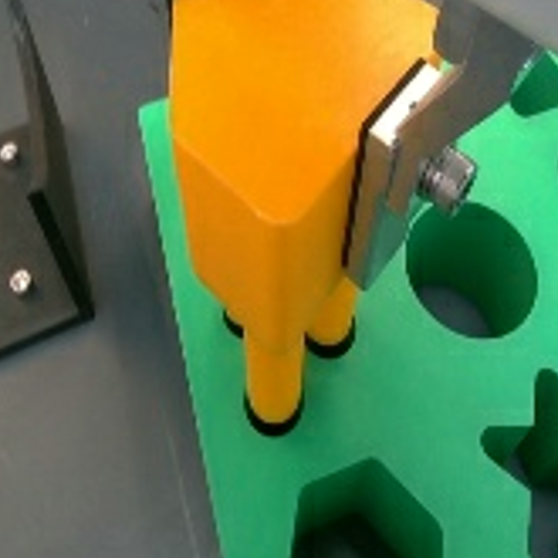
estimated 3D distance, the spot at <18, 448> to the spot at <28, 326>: 4.6 centimetres
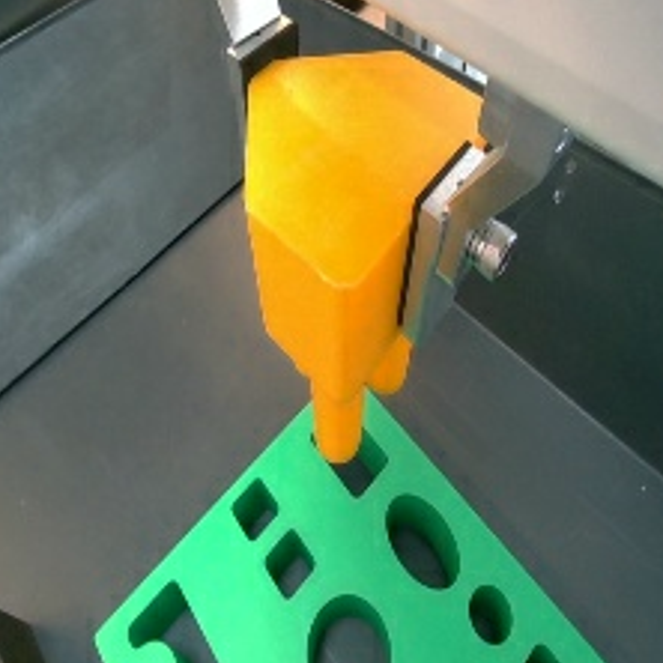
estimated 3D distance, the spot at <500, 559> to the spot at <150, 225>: 41.6 centimetres
